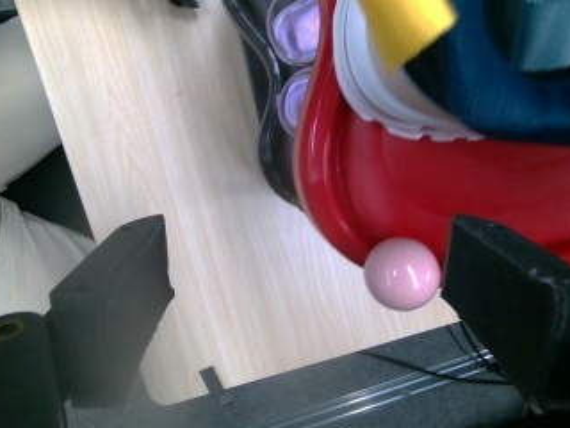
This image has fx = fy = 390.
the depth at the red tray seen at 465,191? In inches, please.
Around 7.1in
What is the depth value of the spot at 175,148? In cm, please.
Around 47.2cm
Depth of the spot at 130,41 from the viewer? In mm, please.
Around 443mm
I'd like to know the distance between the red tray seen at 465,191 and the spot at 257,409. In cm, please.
Around 132.0cm
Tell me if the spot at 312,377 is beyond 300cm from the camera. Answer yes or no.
No
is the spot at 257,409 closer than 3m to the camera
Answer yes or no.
Yes
